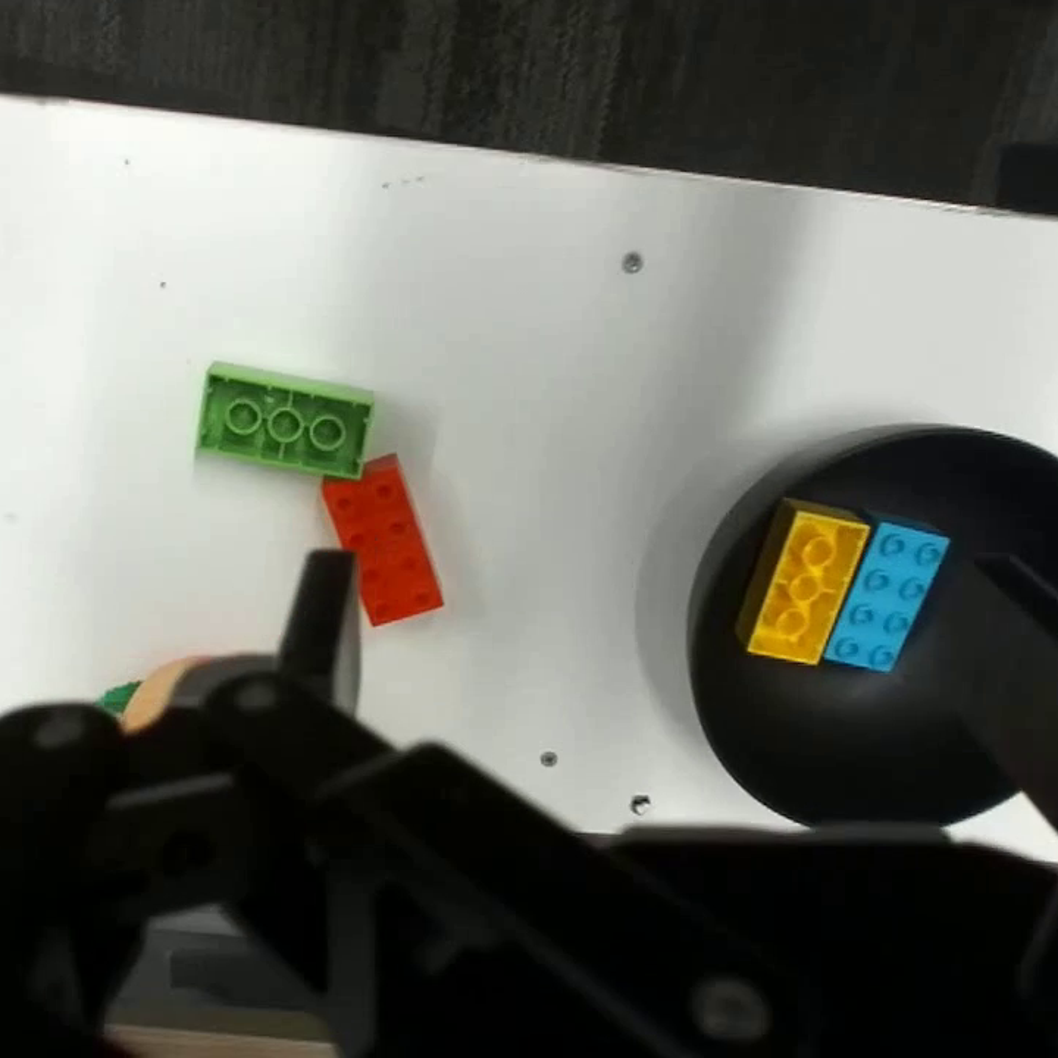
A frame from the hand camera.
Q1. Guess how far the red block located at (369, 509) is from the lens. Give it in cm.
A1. 42.7 cm.

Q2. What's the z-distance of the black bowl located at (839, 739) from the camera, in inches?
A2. Roughly 18.2 in from the viewpoint.

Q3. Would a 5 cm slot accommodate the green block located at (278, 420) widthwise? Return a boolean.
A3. True

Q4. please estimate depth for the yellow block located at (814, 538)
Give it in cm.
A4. The depth is 43.4 cm.

